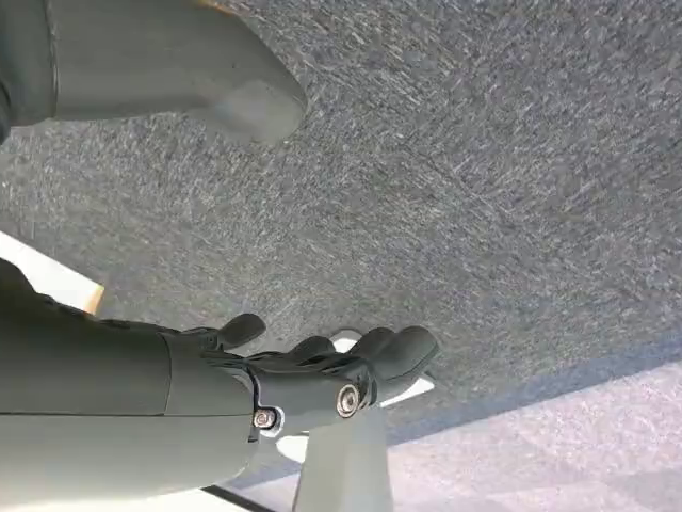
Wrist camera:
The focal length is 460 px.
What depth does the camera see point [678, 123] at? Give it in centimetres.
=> 68.3 centimetres
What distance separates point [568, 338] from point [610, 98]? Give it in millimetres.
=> 566 millimetres
